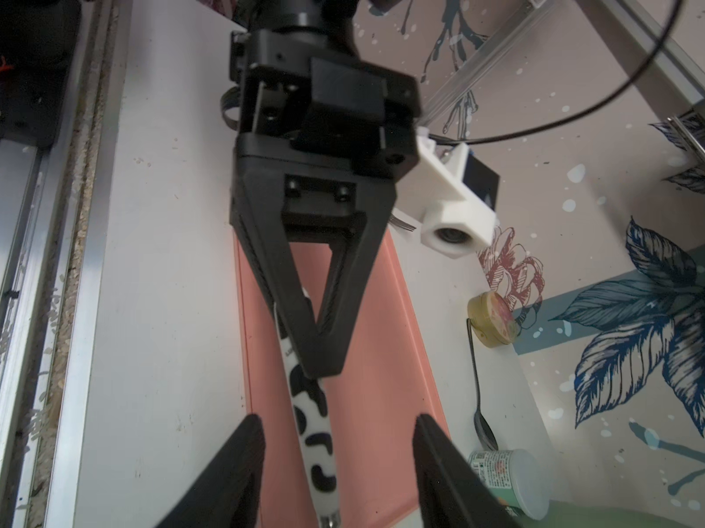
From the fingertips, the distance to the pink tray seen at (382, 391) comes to 301 millimetres.
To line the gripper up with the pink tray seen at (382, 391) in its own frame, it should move 53 millimetres to the right and 215 millimetres down.
